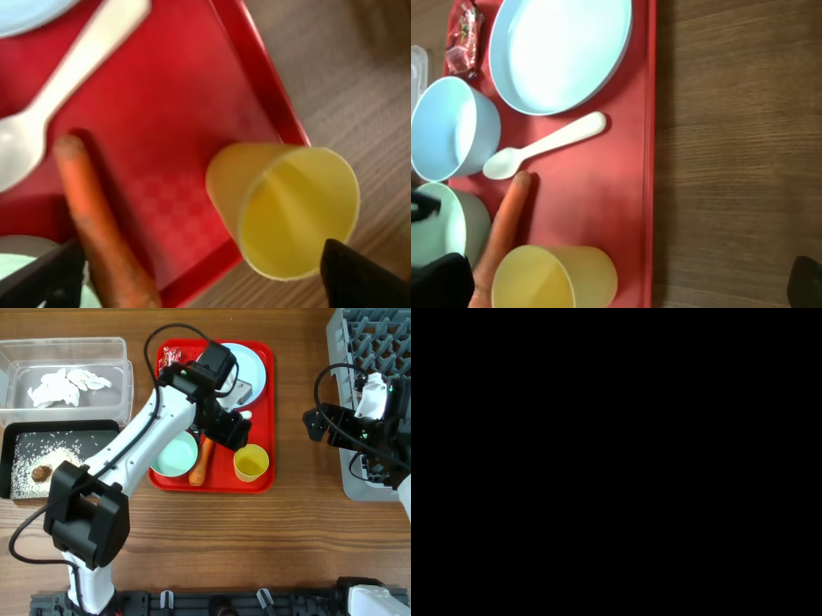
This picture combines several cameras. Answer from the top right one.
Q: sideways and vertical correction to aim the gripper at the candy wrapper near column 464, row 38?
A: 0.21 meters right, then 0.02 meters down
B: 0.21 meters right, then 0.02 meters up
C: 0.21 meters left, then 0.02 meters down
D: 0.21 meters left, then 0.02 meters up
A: D
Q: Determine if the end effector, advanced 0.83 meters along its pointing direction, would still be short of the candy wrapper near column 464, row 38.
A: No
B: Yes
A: A
